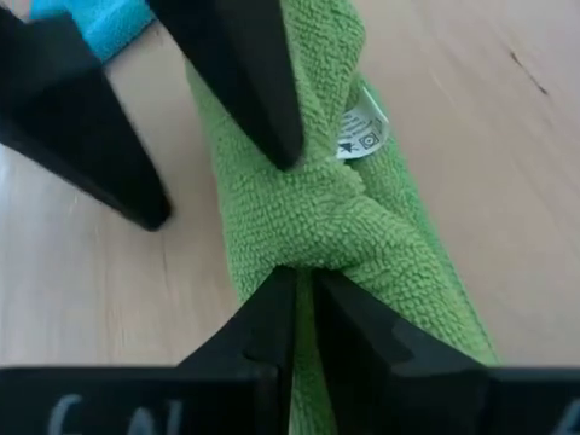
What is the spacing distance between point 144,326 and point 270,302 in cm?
5.1

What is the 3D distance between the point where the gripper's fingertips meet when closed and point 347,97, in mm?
55

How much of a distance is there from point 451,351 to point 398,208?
0.167 feet

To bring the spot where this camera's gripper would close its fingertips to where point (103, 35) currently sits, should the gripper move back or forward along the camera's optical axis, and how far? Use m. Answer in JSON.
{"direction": "forward", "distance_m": 0.043}

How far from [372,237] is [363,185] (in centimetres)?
1.7

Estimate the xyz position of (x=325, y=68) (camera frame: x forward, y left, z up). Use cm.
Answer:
(10.9, -1.0, 4.1)

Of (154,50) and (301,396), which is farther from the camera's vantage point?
(154,50)

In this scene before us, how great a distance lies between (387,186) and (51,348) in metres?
0.109

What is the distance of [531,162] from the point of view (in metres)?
0.106

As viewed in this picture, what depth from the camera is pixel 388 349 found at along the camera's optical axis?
6.2 cm

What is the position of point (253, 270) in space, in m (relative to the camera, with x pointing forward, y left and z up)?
(0.102, 0.010, -0.014)

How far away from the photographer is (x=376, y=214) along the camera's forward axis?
0.099 metres

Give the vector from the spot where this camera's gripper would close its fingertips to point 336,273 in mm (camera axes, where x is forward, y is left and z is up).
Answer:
(-12, -5, 4)

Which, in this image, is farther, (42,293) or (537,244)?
(42,293)

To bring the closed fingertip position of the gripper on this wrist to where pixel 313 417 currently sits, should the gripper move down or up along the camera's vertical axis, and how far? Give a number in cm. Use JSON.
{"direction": "down", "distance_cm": 2.9}

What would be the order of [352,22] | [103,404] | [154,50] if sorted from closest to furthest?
[103,404] → [352,22] → [154,50]

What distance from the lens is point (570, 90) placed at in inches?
4.35

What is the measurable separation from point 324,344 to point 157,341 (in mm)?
48

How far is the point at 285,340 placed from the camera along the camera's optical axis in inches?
2.59

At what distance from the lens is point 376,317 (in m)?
0.073

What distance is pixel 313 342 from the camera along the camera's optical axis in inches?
3.73

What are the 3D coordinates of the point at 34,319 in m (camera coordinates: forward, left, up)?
(0.117, 0.079, -0.032)

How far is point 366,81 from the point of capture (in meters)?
0.123

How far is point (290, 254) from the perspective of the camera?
0.098m

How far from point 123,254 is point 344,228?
0.069 m

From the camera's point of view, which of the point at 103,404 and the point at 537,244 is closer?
the point at 103,404

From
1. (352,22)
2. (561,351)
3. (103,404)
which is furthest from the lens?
(352,22)
